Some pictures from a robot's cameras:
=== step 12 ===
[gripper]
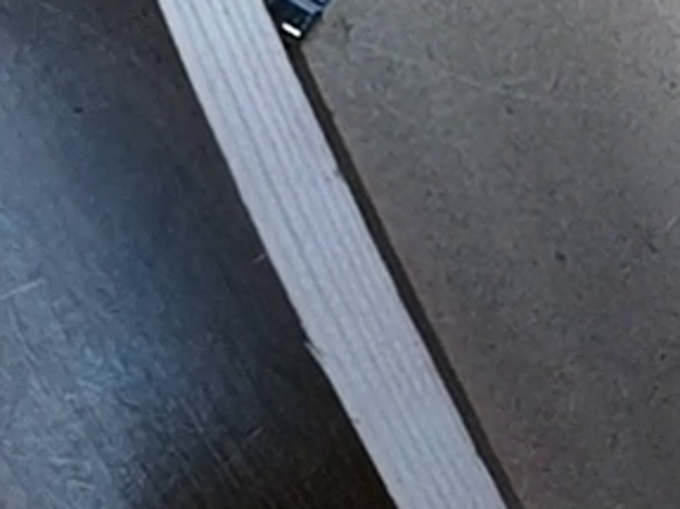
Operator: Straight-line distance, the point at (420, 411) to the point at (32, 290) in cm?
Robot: 7.2
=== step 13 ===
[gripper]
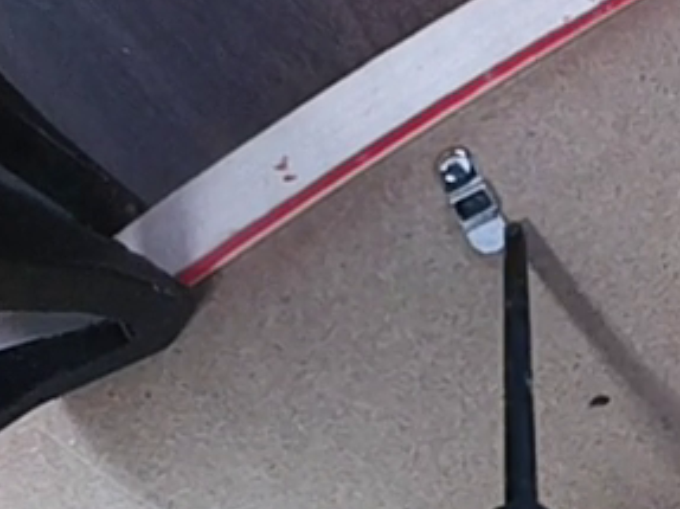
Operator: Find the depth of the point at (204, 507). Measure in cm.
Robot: 15.6
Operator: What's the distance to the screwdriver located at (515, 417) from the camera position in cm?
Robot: 11.6
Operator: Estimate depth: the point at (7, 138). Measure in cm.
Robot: 14.1
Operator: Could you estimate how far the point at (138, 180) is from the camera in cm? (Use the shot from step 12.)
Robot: 14.1
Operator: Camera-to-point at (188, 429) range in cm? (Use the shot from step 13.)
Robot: 16.0
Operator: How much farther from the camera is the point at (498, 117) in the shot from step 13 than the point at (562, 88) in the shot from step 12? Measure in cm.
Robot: 2.4
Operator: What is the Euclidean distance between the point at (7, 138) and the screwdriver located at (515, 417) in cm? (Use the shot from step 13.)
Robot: 10.2
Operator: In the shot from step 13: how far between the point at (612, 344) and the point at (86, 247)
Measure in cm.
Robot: 9.6
